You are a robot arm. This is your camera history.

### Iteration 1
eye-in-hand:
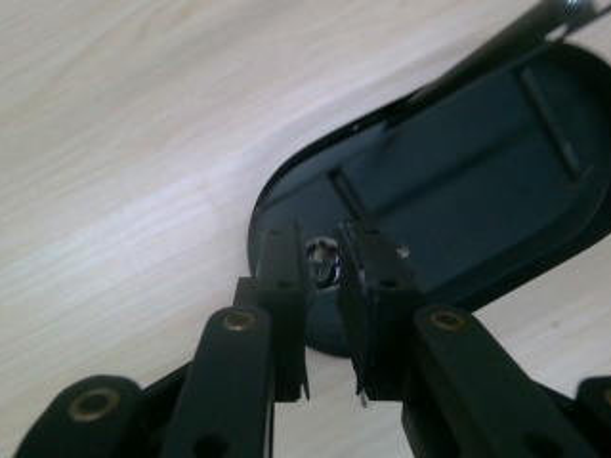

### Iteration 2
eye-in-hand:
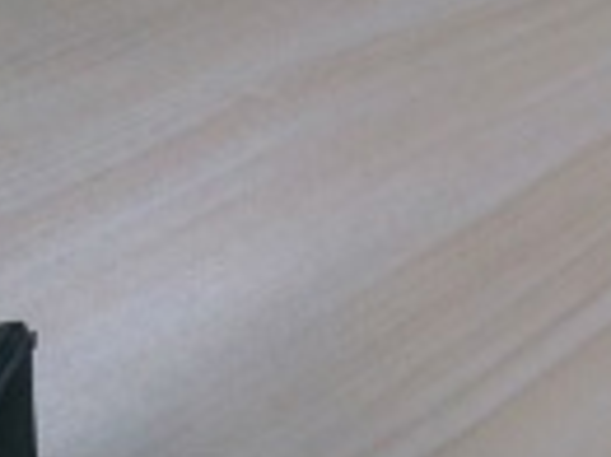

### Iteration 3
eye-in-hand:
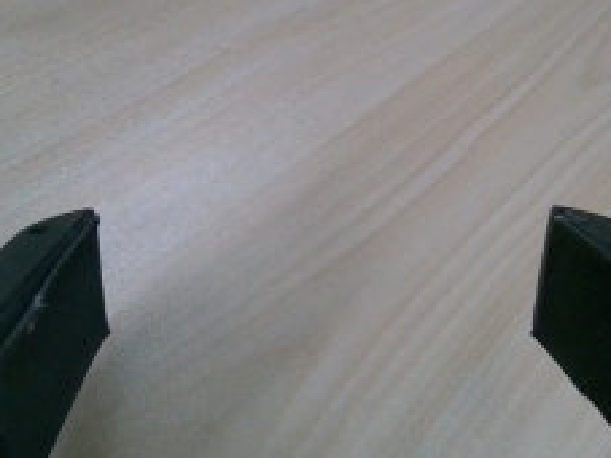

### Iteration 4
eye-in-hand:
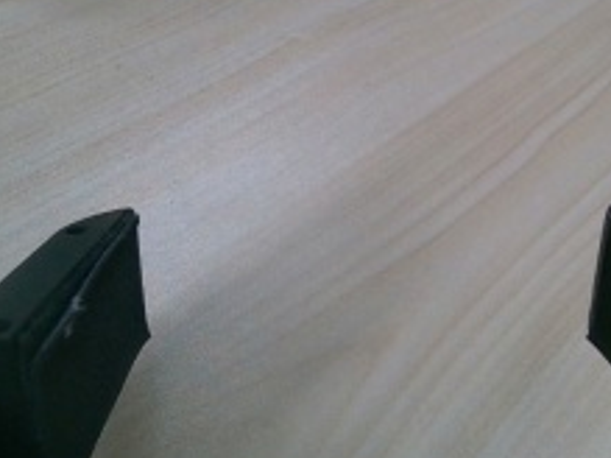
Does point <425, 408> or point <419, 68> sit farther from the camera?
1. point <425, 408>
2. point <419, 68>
2. point <419, 68>

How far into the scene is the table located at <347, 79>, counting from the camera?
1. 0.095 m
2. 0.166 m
2. 0.166 m

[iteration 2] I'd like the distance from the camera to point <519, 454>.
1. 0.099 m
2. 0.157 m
2. 0.157 m

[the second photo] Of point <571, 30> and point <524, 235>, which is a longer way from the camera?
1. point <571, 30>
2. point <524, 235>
1. point <571, 30>

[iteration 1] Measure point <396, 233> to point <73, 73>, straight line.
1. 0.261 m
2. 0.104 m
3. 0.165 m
1. 0.261 m

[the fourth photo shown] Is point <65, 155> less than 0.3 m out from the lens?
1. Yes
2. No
1. Yes

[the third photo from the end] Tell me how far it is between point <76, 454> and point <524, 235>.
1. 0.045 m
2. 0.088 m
2. 0.088 m

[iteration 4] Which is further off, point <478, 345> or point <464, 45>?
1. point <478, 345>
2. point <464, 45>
2. point <464, 45>

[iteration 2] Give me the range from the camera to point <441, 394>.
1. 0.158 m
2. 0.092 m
1. 0.158 m

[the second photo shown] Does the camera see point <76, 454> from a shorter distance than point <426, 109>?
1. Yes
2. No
1. Yes

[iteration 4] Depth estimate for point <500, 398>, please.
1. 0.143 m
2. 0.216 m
1. 0.143 m

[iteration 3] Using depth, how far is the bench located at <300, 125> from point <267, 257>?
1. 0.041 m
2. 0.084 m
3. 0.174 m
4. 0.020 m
1. 0.041 m

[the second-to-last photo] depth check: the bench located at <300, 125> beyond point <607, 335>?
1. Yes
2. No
1. Yes

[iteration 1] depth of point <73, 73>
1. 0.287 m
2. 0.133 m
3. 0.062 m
1. 0.287 m

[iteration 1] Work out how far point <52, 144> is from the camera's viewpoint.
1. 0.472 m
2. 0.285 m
2. 0.285 m

